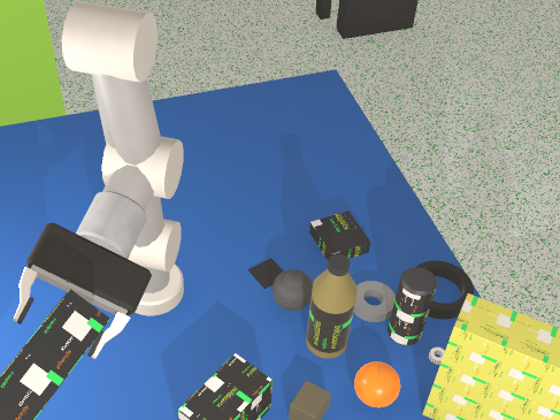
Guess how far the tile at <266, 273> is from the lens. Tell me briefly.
Roughly 1.31 m from the viewpoint.
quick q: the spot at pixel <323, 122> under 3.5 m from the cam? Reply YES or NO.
YES
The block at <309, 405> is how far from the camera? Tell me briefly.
1.09 m.
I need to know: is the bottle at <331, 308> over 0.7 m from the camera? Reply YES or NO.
YES
